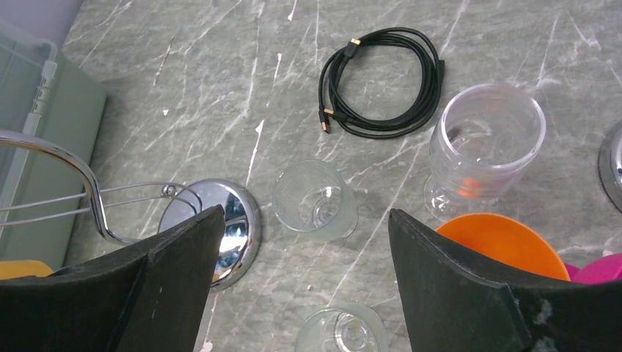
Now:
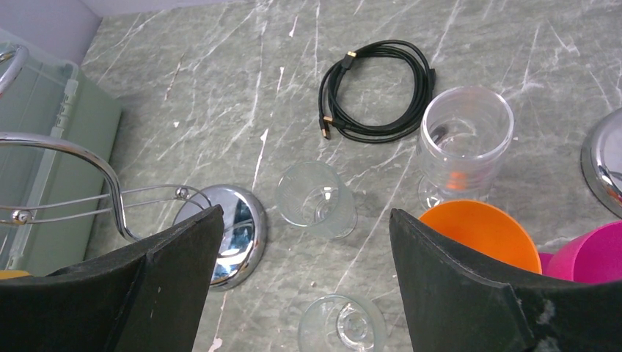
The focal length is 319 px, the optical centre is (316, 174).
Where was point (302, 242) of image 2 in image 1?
[298, 242]
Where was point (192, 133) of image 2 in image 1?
[182, 122]
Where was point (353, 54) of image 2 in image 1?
[357, 42]
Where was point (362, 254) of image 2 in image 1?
[362, 258]
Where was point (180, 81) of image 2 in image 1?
[169, 66]
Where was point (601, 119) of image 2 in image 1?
[621, 121]
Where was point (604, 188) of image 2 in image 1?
[620, 194]
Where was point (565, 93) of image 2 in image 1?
[584, 91]
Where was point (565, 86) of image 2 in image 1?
[584, 83]
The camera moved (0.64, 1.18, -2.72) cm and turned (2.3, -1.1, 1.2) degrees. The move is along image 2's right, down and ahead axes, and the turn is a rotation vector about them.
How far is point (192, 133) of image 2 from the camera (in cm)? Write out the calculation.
Match in image 1: (182, 122)
Lens distortion: small
Without the rotation = (182, 122) rotated by (-2.3, 1.1, -1.2) degrees = (189, 138)
Parallax in y = 138 - 133 = 5 px, too small to triangulate
Depth: about 53.3 cm
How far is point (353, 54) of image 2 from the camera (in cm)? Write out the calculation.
Match in image 1: (357, 42)
Lens distortion: small
Without the rotation = (357, 42) rotated by (-2.3, 1.1, -1.2) degrees = (360, 56)
Parallax in x = 360 - 353 = 7 px, too small to triangulate
Depth: about 45.2 cm
